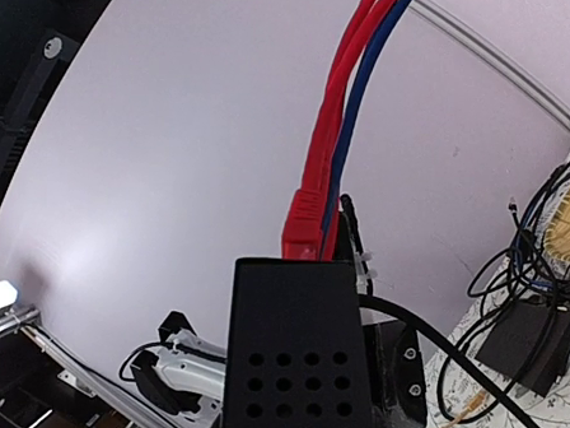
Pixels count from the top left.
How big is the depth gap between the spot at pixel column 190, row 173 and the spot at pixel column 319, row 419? About 0.738 m.
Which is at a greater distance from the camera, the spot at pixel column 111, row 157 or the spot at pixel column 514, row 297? The spot at pixel column 111, row 157.
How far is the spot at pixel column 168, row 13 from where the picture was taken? About 0.778 m.
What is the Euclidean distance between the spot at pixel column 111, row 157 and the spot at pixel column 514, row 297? About 0.762 m.
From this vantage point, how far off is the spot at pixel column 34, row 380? About 0.908 m.
